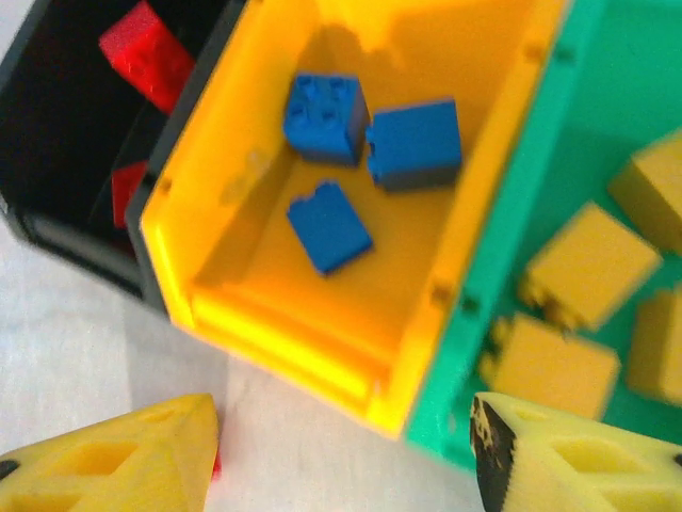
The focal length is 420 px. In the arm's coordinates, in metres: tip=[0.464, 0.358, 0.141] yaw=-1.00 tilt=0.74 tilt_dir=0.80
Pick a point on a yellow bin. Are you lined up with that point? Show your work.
Yellow bin: pixel (296, 336)
Going straight down, the gripper lands at: (380, 395)
Offset right in the picture: about -0.035 m
Offset up in the picture: about 0.023 m
Picture right, in the arm's axes = (cos(yaw), sin(yaw)) = (cos(-1.00), sin(-1.00)) = (0.540, -0.841)
Picture up, in the arm's axes = (-sin(yaw), cos(yaw)) = (0.841, 0.540)
Move = offset right * picture right + offset up * picture up = -0.035 * (0.540, -0.841) + 0.023 * (0.841, 0.540) = (0.000, 0.042) m
New position = tip + move = (0.464, 0.358) + (0.000, 0.042) = (0.464, 0.400) m
Distance to move = sqrt(0.000^2 + 0.042^2) = 0.042 m
Lined up (within 0.02 m)? 0.042 >= 0.02, so no
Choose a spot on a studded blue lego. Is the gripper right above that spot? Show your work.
Studded blue lego: pixel (416, 144)
Going straight down, the gripper lands at: (380, 395)
Offset right in the picture: about 0.018 m
Offset up in the picture: about 0.108 m
Picture right, in the arm's axes = (cos(yaw), sin(yaw)) = (cos(-1.00), sin(-1.00)) = (0.540, -0.841)
Picture up, in the arm's axes = (-sin(yaw), cos(yaw)) = (0.841, 0.540)
Move = offset right * picture right + offset up * picture up = 0.018 * (0.540, -0.841) + 0.108 * (0.841, 0.540) = (0.101, 0.043) m
New position = tip + move = (0.464, 0.358) + (0.101, 0.043) = (0.565, 0.401) m
Distance to move = sqrt(0.101^2 + 0.043^2) = 0.110 m
Lined up (within 0.02 m)? 0.110 >= 0.02, so no
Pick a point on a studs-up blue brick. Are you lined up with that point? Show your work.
Studs-up blue brick: pixel (325, 116)
Going straight down, the gripper lands at: (380, 395)
Offset right in the picture: about -0.022 m
Offset up in the picture: about 0.123 m
Picture right, in the arm's axes = (cos(yaw), sin(yaw)) = (cos(-1.00), sin(-1.00)) = (0.540, -0.841)
Picture up, in the arm's axes = (-sin(yaw), cos(yaw)) = (0.841, 0.540)
Move = offset right * picture right + offset up * picture up = -0.022 * (0.540, -0.841) + 0.123 * (0.841, 0.540) = (0.092, 0.085) m
New position = tip + move = (0.464, 0.358) + (0.092, 0.085) = (0.556, 0.443) m
Distance to move = sqrt(0.092^2 + 0.085^2) = 0.125 m
Lined up (within 0.02 m)? 0.125 >= 0.02, so no
